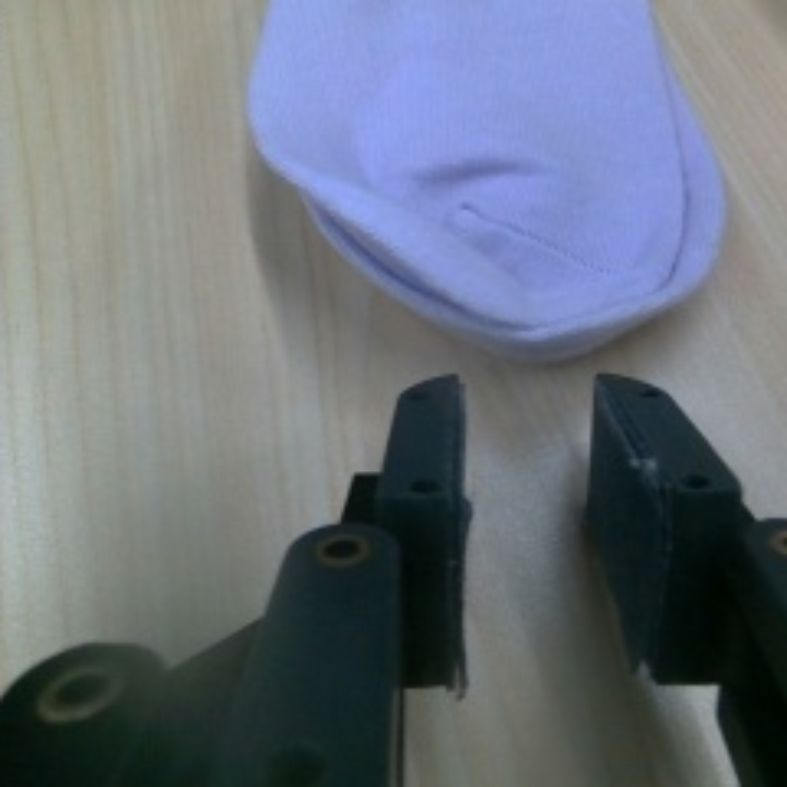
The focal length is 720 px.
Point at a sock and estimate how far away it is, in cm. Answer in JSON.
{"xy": [477, 129], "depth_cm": 13.3}
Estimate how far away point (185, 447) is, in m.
0.119
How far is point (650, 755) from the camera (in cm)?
9.6
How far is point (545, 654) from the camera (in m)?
0.103
